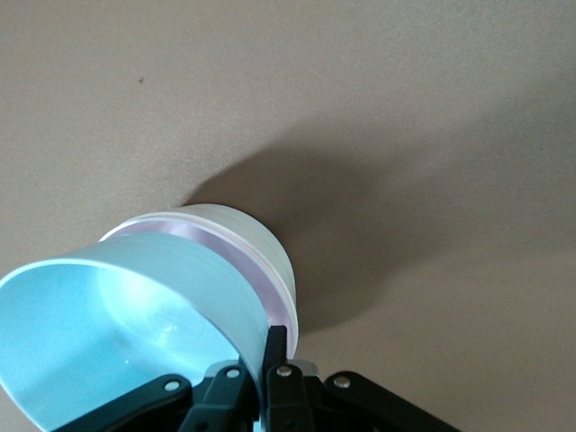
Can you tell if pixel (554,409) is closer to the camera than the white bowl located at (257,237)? No.
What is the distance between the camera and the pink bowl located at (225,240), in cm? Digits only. 16.6
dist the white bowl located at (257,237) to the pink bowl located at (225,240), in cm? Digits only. 2.3
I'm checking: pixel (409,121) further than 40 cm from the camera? No.
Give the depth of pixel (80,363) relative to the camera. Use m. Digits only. 0.166
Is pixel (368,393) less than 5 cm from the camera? No.
